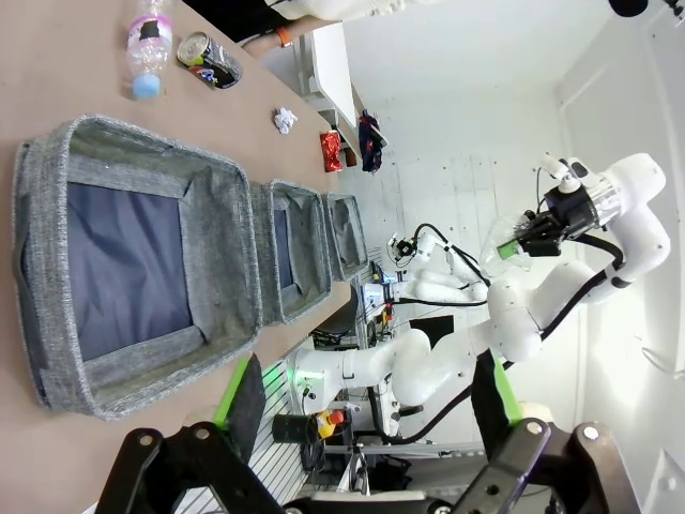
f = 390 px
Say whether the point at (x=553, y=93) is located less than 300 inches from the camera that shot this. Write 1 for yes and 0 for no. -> 1
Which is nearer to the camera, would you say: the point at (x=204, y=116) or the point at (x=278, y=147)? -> the point at (x=204, y=116)
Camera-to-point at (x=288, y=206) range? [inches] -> roughly 31.3 inches
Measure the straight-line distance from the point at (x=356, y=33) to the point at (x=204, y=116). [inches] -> roughly 101.9 inches
